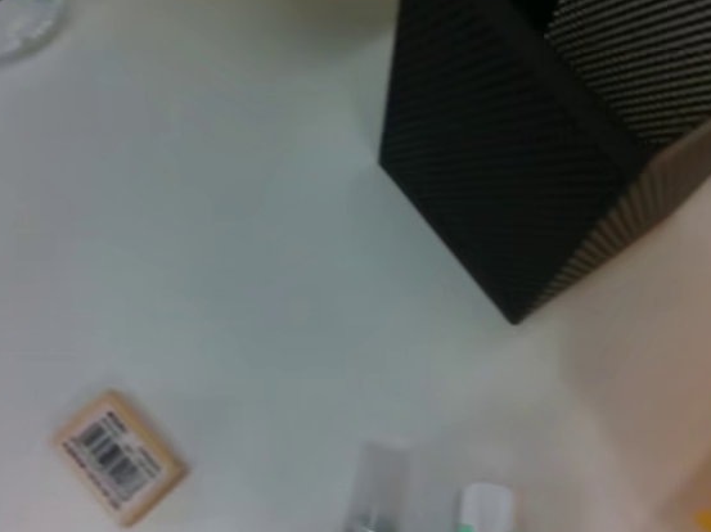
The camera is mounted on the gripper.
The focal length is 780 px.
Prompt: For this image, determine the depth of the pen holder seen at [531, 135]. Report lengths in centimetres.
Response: That's 17.2 centimetres.

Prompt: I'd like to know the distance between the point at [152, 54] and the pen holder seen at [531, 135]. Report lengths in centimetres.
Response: Around 15.5 centimetres.

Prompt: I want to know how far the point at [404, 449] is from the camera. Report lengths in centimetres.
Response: 22.9 centimetres.

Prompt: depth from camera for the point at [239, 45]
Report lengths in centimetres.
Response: Its depth is about 27.6 centimetres.

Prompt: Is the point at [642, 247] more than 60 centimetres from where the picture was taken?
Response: nope

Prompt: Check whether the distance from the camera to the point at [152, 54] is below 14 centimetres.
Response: nope

